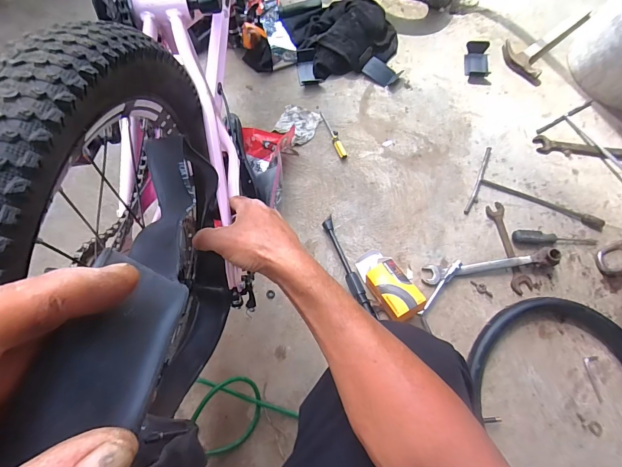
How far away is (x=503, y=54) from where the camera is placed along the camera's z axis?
95.1 centimetres

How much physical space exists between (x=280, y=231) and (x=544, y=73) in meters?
0.975

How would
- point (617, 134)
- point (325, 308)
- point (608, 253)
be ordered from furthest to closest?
point (617, 134), point (608, 253), point (325, 308)

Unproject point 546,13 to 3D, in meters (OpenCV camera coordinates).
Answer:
(0.661, -0.619, 0.976)

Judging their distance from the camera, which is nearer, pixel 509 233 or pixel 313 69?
pixel 509 233

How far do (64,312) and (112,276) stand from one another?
0.018 m

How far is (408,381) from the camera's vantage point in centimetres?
28.9

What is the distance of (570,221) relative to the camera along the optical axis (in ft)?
2.615

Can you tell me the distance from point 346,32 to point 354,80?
11.8 cm

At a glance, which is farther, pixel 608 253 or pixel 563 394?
pixel 608 253

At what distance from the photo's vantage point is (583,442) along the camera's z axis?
2.157 feet

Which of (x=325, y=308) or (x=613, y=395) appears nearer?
(x=325, y=308)

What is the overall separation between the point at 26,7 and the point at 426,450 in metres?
1.624

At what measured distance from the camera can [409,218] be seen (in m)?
0.792

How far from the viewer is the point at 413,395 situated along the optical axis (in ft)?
0.933

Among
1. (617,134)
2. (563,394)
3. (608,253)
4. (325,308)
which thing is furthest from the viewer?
(617,134)

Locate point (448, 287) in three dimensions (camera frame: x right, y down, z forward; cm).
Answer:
(28.8, 11.3, 72.6)

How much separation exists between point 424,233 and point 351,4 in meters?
0.647

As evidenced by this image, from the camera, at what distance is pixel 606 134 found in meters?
0.868

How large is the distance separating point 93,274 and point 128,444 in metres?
0.056

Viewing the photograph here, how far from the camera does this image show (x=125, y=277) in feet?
0.417

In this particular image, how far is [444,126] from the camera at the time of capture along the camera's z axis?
2.890 ft

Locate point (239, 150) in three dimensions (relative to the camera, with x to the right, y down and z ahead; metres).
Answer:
(-0.160, -0.185, 0.764)
